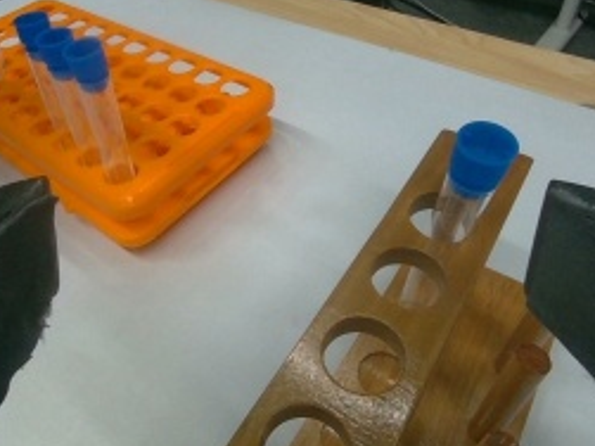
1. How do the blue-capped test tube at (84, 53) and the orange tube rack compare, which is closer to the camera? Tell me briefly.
the blue-capped test tube
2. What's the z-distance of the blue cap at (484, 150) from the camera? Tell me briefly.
13.9 cm or so.
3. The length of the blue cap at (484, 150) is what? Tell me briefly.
It's 2.0 cm long.
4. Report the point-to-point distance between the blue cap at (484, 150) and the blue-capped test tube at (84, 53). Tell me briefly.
Close to 15.9 cm.
